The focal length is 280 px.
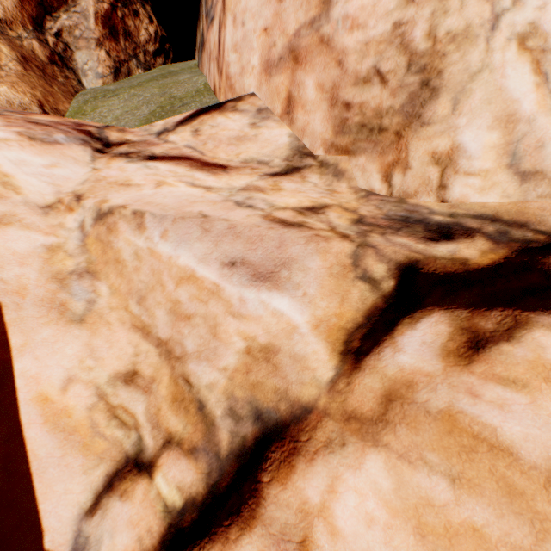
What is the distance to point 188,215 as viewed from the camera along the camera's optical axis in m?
3.61

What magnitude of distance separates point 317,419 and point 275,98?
5.83 meters

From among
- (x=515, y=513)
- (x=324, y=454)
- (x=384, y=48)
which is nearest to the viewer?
(x=515, y=513)

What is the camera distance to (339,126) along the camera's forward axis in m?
4.33

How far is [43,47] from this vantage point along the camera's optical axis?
29.4 ft

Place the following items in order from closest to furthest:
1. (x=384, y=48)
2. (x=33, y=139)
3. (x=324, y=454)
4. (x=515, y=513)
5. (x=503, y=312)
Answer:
(x=515, y=513) → (x=324, y=454) → (x=503, y=312) → (x=384, y=48) → (x=33, y=139)

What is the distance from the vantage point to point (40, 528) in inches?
96.3

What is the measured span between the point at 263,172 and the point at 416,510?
180 inches

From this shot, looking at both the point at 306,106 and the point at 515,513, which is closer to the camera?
the point at 515,513

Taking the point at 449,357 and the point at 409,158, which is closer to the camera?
the point at 449,357

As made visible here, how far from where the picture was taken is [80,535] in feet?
7.93

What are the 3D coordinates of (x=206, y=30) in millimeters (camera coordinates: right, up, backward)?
(-2349, 8300, -9336)

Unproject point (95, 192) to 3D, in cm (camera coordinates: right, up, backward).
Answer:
(-282, 131, -433)

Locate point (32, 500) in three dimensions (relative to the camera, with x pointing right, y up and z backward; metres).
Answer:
(-2.23, -2.06, -2.52)

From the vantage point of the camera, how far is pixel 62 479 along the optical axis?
2631mm

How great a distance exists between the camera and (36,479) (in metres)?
2.60

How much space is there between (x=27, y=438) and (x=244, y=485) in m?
2.33

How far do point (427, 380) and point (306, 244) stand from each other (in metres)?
1.72

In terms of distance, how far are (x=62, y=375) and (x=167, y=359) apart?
110 cm

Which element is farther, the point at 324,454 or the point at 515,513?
the point at 324,454

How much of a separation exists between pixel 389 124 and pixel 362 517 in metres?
4.11

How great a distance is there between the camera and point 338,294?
2906mm

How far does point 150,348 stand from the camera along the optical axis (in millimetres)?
3379
